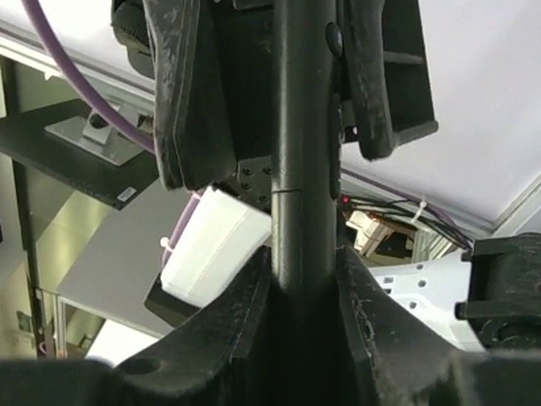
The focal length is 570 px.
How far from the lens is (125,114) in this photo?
2.694 feet

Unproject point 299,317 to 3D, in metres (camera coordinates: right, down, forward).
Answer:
(0.006, 0.021, 0.108)

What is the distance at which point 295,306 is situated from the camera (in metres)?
0.109

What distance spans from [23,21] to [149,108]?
0.203 meters

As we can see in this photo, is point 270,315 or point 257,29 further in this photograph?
point 257,29

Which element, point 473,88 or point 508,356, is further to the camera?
point 473,88

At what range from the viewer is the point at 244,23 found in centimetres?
18.9

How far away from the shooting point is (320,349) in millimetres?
108

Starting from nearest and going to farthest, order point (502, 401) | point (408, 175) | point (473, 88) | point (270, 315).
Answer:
point (502, 401), point (270, 315), point (473, 88), point (408, 175)

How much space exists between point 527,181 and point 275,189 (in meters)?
0.699

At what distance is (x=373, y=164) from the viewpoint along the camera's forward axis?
2.592 ft

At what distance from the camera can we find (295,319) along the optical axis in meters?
0.108

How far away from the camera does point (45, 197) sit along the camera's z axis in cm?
417.6

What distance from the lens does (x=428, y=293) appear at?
0.418 metres

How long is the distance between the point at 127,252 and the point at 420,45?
235.4 centimetres

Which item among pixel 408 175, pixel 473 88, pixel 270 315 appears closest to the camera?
pixel 270 315

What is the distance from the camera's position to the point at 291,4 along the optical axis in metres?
0.113

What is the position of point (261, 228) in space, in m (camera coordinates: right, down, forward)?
(-0.005, 0.017, 0.382)

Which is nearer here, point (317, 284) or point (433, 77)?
point (317, 284)

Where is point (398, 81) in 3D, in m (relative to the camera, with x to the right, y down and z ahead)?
(0.042, -0.040, 0.182)

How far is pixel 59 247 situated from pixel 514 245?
453.3 centimetres

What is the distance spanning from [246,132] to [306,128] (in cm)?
8.3

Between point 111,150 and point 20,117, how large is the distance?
125 millimetres
